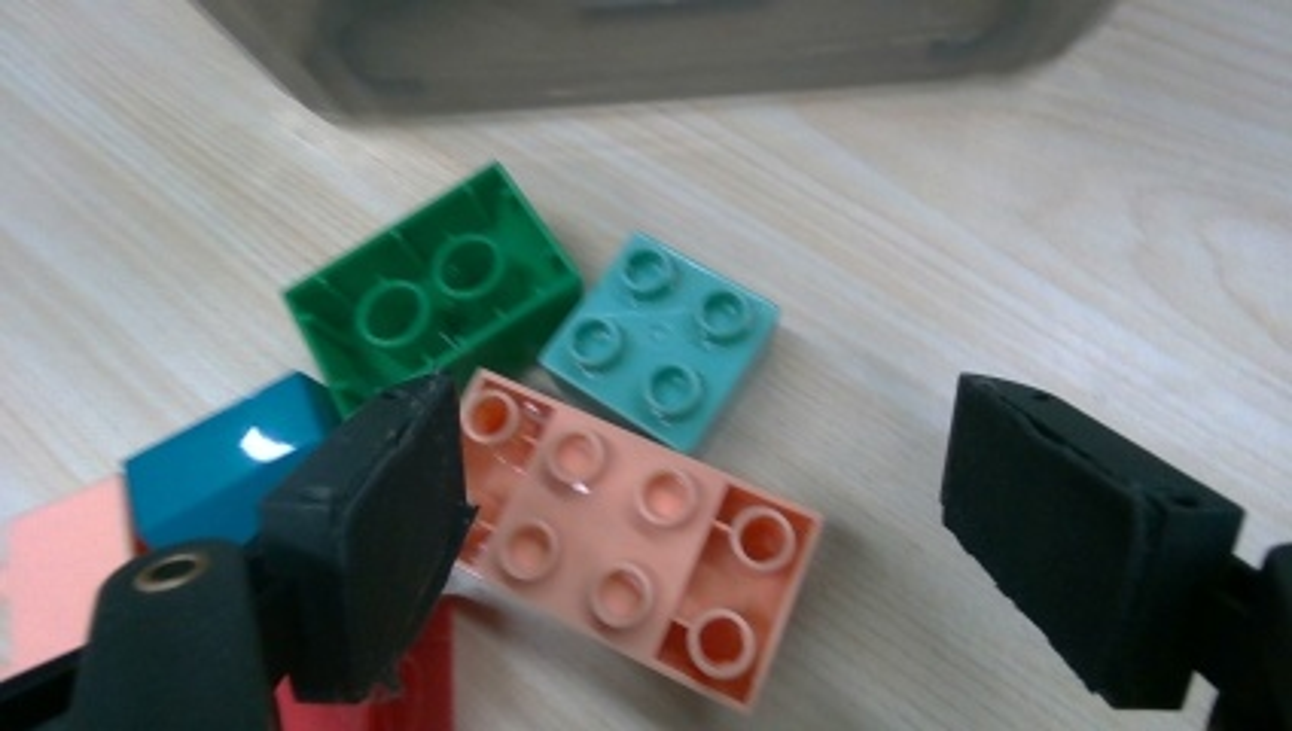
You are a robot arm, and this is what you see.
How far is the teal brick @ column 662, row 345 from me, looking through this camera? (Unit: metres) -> 0.117 m
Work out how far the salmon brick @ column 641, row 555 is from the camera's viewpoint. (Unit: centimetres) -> 10.4 cm
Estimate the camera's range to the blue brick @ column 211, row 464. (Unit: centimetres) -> 10.4 cm
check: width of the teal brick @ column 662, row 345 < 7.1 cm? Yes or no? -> yes
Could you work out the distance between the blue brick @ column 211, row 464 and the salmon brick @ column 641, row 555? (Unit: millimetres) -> 69 mm
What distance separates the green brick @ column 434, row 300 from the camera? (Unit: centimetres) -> 12.6 cm
